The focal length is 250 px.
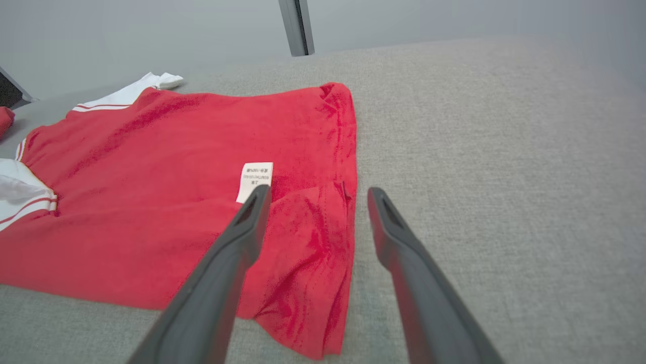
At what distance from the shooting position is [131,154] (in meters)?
0.245

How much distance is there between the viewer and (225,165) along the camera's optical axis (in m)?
0.211

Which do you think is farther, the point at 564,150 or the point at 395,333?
the point at 564,150

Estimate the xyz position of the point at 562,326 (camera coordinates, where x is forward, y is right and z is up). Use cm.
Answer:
(11.7, 12.1, -7.4)

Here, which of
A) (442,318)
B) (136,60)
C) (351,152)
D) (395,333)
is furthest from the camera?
(136,60)

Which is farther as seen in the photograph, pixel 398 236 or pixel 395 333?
pixel 395 333

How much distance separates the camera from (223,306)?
6.0 cm

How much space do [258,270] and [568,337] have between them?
0.162 m

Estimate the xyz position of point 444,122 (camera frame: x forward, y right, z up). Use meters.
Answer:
(0.219, 0.109, 0.051)

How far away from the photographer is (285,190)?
0.186 meters

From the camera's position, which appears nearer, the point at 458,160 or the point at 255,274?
the point at 255,274

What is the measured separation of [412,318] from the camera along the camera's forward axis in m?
0.065

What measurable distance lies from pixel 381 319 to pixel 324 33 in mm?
646

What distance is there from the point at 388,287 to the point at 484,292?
2.03 inches

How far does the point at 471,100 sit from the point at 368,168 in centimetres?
13.3

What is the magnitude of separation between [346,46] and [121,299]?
0.655 m

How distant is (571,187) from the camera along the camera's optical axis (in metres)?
0.164

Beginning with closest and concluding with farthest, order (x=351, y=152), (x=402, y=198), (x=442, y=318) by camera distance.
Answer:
(x=442, y=318), (x=402, y=198), (x=351, y=152)

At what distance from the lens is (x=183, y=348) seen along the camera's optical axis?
4.9 centimetres

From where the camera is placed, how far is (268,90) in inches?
11.89

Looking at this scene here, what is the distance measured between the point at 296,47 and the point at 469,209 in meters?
0.623

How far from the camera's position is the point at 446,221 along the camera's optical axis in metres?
0.161

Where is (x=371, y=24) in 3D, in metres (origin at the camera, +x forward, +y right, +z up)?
(0.581, 0.116, 0.369)
